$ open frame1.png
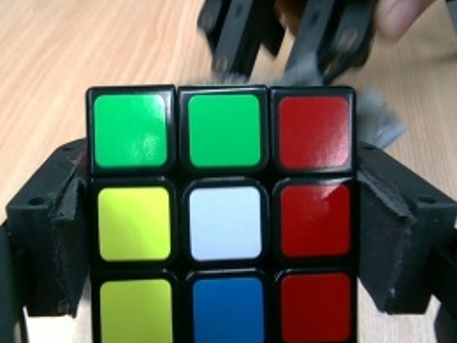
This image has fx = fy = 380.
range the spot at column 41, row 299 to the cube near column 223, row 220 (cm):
4.1
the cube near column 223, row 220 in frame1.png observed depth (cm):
8.7
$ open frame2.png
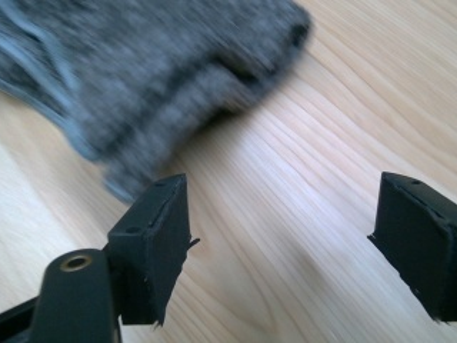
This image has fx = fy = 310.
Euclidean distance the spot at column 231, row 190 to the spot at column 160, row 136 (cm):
4.1
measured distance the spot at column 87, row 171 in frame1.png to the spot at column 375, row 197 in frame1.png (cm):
6.4
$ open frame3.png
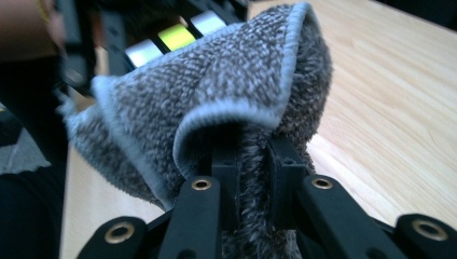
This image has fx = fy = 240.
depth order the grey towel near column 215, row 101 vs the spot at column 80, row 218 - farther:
spot at column 80, row 218
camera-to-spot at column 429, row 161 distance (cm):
22.0
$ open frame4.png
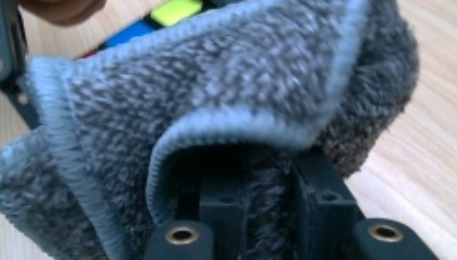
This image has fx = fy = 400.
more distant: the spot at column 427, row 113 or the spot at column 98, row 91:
spot at column 427, row 113
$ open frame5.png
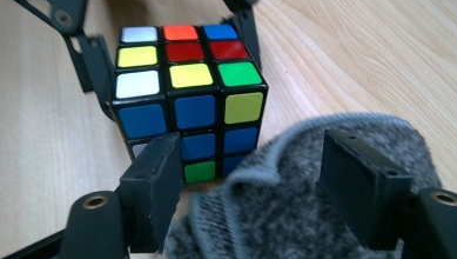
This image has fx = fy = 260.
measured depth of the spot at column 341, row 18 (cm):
24.2
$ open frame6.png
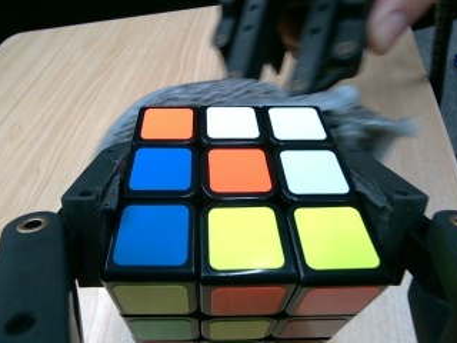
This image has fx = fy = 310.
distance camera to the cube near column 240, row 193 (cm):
7.8
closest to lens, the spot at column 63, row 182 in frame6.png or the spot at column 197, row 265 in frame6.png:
spot at column 197, row 265 in frame6.png
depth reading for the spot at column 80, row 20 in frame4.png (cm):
20.0
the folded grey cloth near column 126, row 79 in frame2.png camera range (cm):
14.6
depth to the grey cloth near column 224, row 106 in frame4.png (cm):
7.6
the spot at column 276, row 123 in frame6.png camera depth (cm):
9.3
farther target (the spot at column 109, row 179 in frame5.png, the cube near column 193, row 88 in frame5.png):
spot at column 109, row 179 in frame5.png
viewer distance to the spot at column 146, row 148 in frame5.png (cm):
7.8
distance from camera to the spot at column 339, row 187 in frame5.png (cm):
8.6
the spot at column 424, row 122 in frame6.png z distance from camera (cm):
25.3
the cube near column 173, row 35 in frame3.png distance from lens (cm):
13.8
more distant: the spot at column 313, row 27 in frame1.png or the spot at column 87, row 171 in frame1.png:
spot at column 313, row 27 in frame1.png
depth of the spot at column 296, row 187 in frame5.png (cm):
11.8
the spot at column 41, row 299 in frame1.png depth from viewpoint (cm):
7.2
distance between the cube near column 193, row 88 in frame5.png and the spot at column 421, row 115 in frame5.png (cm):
19.4
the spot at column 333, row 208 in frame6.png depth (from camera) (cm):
7.7
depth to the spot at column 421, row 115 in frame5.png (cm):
19.2
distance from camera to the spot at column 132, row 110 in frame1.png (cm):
8.4
